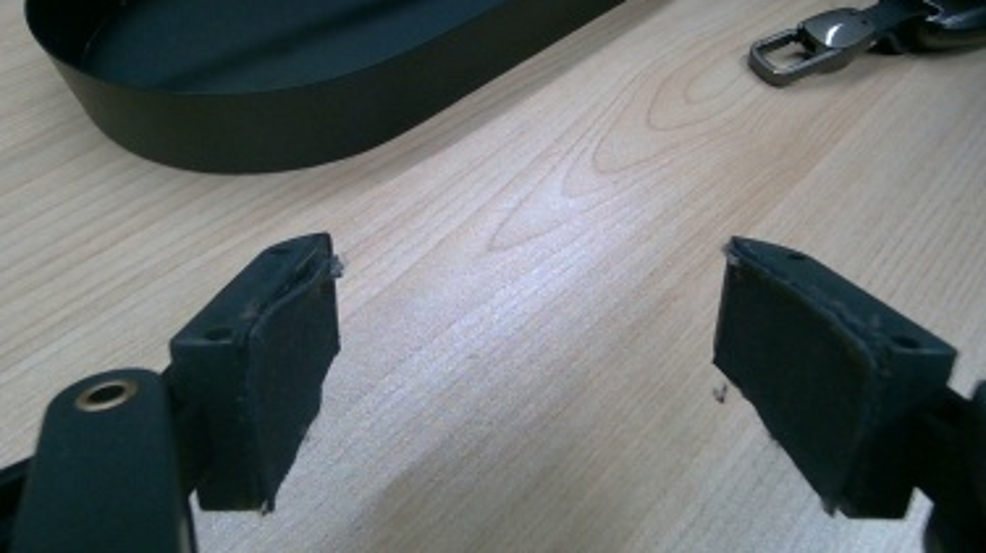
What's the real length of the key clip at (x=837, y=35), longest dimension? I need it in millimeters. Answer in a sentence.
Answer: The object referred to as the key clip at (x=837, y=35) is roughly 46 mm long.
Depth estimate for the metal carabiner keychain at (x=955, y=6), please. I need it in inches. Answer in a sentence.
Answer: From the viewpoint of this photo, the metal carabiner keychain at (x=955, y=6) is 8.2 in away.
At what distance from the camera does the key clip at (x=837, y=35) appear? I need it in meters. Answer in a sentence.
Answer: From the viewpoint of this photo, the key clip at (x=837, y=35) is 0.205 m away.
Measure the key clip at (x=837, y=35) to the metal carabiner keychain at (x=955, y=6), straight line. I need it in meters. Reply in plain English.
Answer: Straight-line distance, the key clip at (x=837, y=35) to the metal carabiner keychain at (x=955, y=6): 0.047 m.
